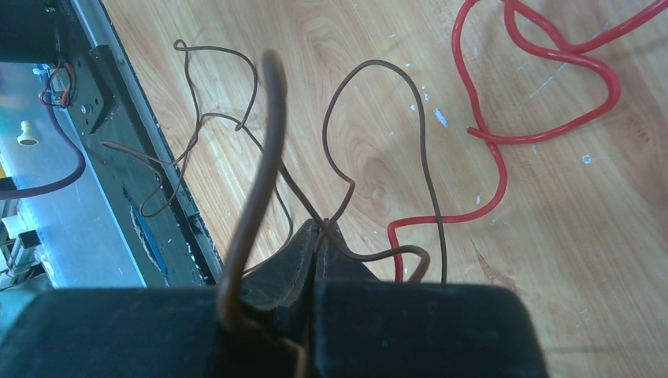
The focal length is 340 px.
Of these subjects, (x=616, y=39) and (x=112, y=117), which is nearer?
(x=616, y=39)

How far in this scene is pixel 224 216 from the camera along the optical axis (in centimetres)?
25.9

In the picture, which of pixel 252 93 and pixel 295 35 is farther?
pixel 252 93

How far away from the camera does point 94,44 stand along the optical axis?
12.32 inches

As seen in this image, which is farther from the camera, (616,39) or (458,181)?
(458,181)

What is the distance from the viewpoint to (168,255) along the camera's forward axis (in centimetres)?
32.8

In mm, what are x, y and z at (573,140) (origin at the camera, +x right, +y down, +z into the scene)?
(86, -16, 119)

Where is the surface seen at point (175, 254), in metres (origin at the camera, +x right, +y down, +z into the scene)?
(-0.147, 0.064, 0.319)

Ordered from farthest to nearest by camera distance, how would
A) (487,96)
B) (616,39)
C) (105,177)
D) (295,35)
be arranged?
(105,177), (295,35), (487,96), (616,39)

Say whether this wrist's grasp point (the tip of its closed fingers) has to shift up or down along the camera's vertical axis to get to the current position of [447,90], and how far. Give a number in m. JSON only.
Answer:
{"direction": "up", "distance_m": 0.058}

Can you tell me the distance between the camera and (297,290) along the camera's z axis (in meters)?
0.074

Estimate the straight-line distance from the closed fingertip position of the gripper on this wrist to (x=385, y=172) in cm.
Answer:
4.5

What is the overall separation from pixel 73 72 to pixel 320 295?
40.9 cm

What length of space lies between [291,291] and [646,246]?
123mm

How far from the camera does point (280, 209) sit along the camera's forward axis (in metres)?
0.219

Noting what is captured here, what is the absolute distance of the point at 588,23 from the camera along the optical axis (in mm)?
108

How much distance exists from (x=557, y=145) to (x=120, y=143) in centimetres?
35.3

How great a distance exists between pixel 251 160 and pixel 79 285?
515mm

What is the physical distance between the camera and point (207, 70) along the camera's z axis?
227 mm

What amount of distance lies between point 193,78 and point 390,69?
0.504 ft

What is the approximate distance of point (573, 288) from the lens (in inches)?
5.14

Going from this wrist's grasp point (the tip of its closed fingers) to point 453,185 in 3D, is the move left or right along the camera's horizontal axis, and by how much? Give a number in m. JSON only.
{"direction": "right", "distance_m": 0.060}

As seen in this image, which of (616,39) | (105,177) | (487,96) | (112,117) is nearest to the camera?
(616,39)

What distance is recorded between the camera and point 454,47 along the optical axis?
133 mm

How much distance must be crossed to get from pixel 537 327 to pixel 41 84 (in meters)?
0.550

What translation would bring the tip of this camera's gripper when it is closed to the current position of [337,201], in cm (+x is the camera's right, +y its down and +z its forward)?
(1.0, -1.0, 4.0)

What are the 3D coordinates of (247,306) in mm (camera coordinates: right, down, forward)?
(-10, 15, 41)
